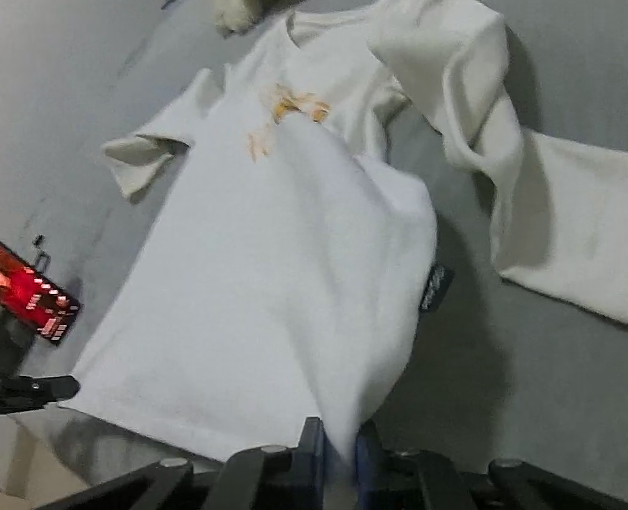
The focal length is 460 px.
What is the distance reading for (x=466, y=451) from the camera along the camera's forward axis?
0.174 meters

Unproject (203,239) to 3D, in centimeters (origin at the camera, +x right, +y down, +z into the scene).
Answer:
(-8.5, -1.3, 35.1)

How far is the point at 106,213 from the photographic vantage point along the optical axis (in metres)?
0.625

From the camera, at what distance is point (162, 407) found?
28.0 cm

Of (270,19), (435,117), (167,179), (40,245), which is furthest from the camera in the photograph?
(40,245)

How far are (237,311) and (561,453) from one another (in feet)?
0.635

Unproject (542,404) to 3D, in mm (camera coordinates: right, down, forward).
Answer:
(93, 59, 164)

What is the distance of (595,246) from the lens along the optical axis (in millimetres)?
177

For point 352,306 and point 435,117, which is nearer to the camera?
point 352,306

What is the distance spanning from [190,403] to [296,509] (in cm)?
19.4

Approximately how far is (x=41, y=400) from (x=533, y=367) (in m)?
0.358

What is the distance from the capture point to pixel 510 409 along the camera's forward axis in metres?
0.172

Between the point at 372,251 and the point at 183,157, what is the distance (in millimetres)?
417

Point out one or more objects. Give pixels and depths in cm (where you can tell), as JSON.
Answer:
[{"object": "grey bed", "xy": [615, 453], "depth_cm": 13.5}, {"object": "white shirt", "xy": [272, 252]}]

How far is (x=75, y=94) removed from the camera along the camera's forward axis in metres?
1.715

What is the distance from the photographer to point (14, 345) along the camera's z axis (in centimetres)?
59.9

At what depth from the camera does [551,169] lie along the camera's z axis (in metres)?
0.209

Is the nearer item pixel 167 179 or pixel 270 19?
pixel 167 179
